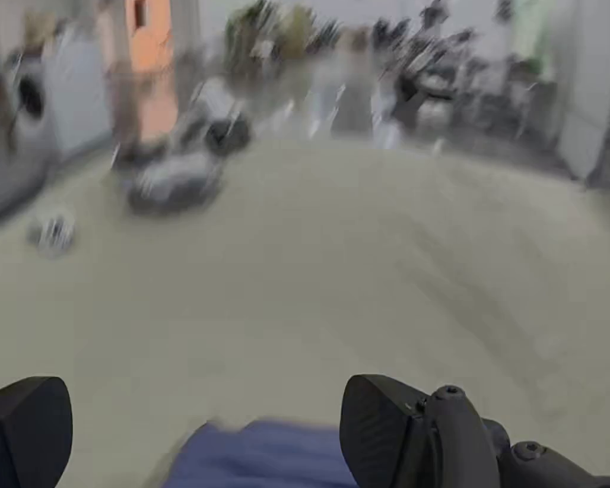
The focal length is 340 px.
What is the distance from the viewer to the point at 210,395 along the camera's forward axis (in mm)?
354

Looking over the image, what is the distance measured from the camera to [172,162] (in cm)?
65.0

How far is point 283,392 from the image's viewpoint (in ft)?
1.223

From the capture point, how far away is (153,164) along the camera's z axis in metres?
0.637

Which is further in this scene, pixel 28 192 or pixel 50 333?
pixel 28 192

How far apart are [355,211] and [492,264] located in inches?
12.11

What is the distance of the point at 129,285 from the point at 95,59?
240.8cm

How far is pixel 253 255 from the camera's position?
57.3 centimetres

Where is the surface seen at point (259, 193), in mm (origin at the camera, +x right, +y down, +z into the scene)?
(-102, -115, 762)

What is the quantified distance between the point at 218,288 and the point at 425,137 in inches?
123.66

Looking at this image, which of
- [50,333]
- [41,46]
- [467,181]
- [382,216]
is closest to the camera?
[50,333]

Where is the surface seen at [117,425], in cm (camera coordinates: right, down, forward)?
(-19.1, 20.8, 29.6)

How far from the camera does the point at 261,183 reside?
0.812 m

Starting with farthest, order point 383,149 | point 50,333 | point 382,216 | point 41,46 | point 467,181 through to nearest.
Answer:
point 41,46, point 383,149, point 467,181, point 382,216, point 50,333

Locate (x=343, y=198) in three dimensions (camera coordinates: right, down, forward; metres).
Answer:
(0.090, -0.103, 0.777)

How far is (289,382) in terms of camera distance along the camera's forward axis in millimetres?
386

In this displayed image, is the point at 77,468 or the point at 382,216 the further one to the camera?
the point at 382,216

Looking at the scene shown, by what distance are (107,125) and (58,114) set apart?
20.89 inches

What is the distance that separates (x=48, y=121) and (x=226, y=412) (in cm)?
236.2

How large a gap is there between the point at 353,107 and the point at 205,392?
13.181ft

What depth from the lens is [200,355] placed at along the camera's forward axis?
39.8cm

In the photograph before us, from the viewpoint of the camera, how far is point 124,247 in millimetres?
553
